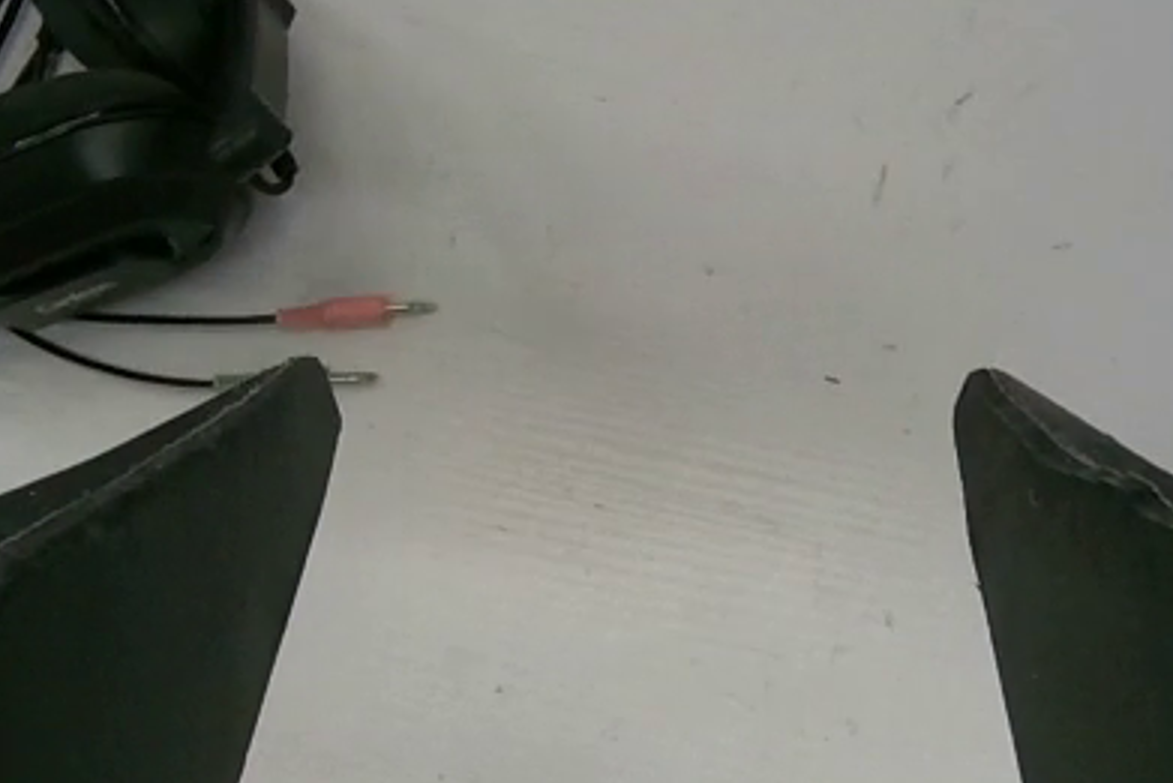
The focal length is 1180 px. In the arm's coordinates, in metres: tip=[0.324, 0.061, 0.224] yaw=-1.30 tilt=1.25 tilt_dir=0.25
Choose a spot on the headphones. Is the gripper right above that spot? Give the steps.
Headphones: at (52, 196)
Going straight down, the gripper lands at: (615, 571)
Gap right in the image ~ -0.148 m
Gap up in the image ~ 0.084 m
Image right, in the arm's axes = (cos(yaw), sin(yaw)) = (cos(-1.30), sin(-1.30)) = (0.267, -0.964)
Image up, in the arm's axes = (-sin(yaw), cos(yaw)) = (0.964, 0.267)
Move = gap right * image right + gap up * image up = -0.148 * (0.267, -0.964) + 0.084 * (0.964, 0.267) = (0.041, 0.165) m
Target = tip + move = (0.324, 0.061) + (0.041, 0.165) = (0.365, 0.226) m
Length of the move = sqrt(0.041**2 + 0.165**2) = 0.170 m
Lined up (within 0.02 m)? 0.170 >= 0.02, so no
